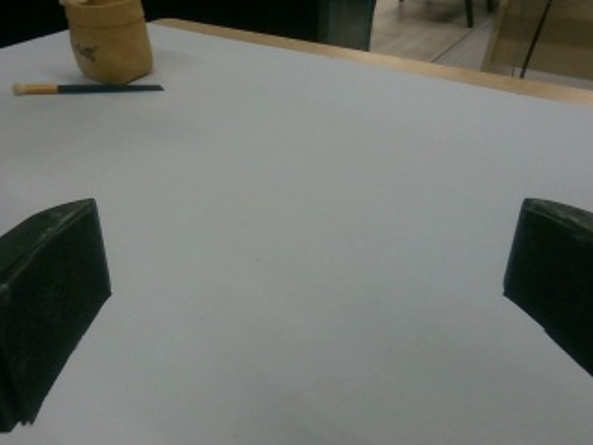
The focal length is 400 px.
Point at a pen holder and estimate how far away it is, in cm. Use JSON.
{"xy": [106, 26], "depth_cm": 38.6}
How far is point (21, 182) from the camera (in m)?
0.290
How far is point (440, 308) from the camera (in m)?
0.194
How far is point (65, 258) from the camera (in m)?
0.074
